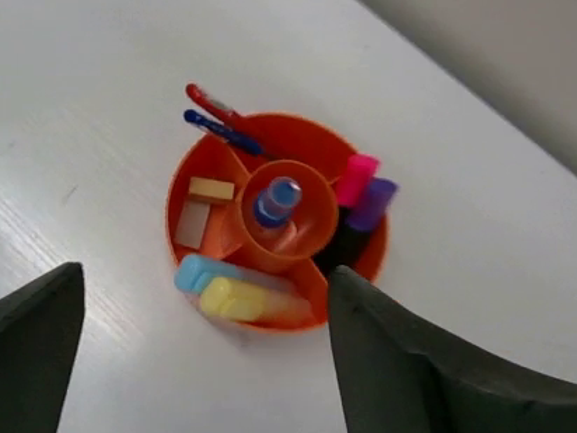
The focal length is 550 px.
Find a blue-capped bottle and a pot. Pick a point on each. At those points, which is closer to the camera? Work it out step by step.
Blue-capped bottle: at (277, 199), depth ~ 30.2 cm
Pot: at (185, 199), depth ~ 40.2 cm
Depths: 30.2 < 40.2
Closer to the camera: blue-capped bottle
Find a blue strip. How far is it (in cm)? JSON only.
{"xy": [196, 275], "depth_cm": 32.1}
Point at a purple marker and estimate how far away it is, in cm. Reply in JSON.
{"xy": [376, 201], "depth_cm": 35.8}
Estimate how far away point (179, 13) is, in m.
0.502
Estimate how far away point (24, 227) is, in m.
0.437
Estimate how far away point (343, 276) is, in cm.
13.3
